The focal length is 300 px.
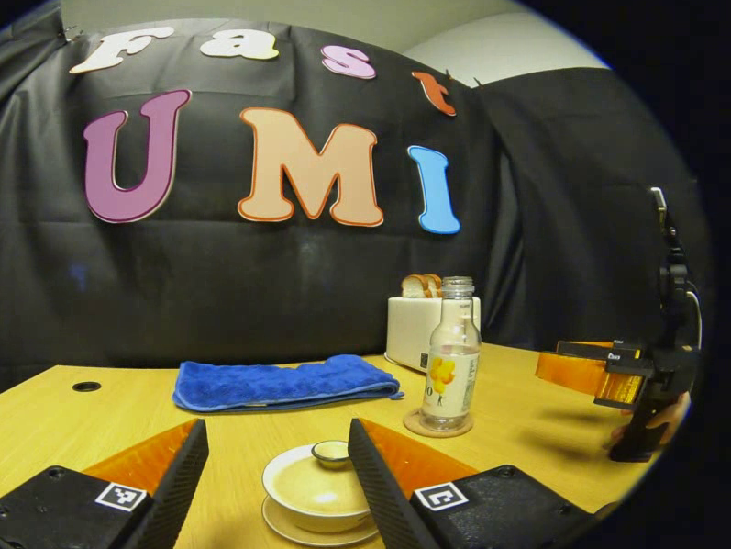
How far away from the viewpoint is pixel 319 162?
597mm

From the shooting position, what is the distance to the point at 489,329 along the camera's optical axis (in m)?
0.89

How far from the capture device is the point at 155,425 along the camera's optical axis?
22.0cm

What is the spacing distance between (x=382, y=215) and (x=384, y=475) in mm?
641

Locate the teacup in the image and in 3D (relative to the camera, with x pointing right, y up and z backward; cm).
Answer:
(319, 501), at (-1.1, -12.2, -10.0)

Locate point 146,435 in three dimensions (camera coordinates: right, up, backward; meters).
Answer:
(-0.210, -0.189, -0.193)

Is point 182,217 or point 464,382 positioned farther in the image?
point 182,217

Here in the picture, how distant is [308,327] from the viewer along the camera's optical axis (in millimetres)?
586

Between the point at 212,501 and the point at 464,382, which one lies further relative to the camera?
the point at 464,382

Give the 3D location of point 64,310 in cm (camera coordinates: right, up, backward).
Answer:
(-55.5, -6.6, -33.1)

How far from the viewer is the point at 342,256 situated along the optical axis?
62.4cm

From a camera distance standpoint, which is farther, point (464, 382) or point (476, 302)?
point (476, 302)

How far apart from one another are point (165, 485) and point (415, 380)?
1.561 ft

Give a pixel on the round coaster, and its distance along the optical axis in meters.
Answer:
(439, 434), 0.271 meters

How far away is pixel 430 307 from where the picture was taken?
523 millimetres

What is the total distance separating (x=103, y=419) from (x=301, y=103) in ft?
2.63

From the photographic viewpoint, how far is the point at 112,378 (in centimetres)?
32.7

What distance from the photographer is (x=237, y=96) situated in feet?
1.72

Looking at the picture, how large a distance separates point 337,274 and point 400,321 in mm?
175

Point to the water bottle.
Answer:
(451, 357)
